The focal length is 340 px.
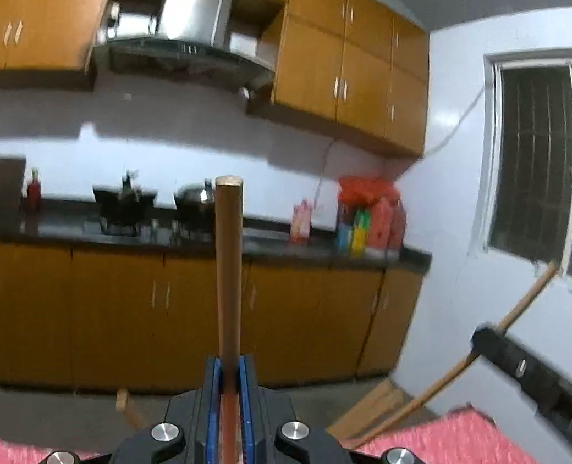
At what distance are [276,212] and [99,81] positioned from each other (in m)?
1.325

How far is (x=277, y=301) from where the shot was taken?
5.145 feet

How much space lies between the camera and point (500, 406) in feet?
4.414

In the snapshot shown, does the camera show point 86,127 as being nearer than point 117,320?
No

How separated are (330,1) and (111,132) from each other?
1.480 meters

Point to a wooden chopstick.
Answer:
(229, 275)

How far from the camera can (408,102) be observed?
2.032m

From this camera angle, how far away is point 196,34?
145.4 centimetres

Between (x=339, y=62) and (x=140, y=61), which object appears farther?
(x=339, y=62)

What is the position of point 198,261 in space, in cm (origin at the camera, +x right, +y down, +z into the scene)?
(-35.8, 12.0, 136.3)

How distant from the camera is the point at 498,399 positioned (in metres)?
1.372

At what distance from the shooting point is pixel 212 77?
1.662m

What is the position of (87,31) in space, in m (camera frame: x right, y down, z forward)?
(-0.833, -0.968, 1.156)

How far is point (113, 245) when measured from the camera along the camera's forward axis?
1.191 m

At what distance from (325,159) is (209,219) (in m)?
0.991

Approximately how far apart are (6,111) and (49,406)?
1.572 meters

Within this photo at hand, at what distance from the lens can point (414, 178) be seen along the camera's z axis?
2212 millimetres

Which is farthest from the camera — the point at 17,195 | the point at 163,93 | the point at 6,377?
the point at 163,93
